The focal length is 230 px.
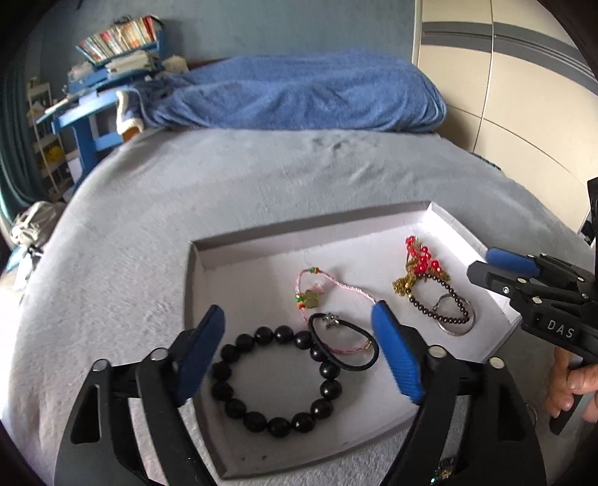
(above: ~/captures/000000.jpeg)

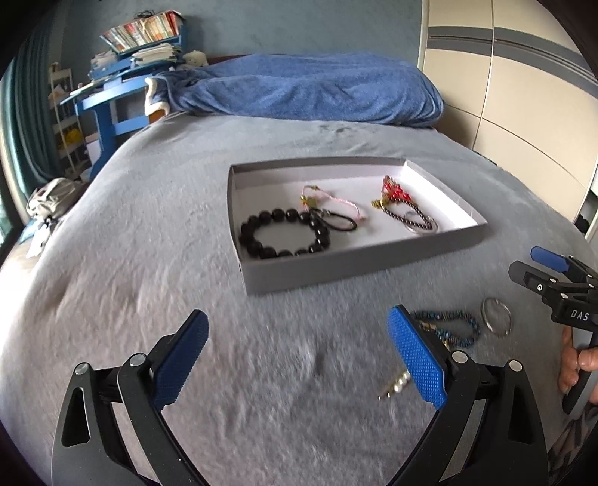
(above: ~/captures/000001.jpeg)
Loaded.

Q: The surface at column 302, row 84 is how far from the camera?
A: Maybe 80.4 centimetres.
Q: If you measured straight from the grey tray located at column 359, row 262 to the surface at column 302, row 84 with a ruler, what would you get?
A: Somewhere around 94.1 centimetres.
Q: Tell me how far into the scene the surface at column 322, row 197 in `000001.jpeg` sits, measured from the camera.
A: Somewhere near 29.4 centimetres.
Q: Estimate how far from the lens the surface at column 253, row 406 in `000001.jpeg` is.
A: That's 11.1 centimetres.
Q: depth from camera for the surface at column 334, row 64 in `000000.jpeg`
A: That's 82.6 centimetres.
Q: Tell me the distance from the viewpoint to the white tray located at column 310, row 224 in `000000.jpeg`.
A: Around 22.7 centimetres.
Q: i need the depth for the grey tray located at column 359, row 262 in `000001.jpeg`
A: 18.0 centimetres from the camera.
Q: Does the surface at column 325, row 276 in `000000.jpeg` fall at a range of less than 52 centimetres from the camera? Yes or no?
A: yes
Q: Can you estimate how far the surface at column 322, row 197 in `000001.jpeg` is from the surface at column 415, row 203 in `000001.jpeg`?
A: Estimated: 13.6 centimetres.
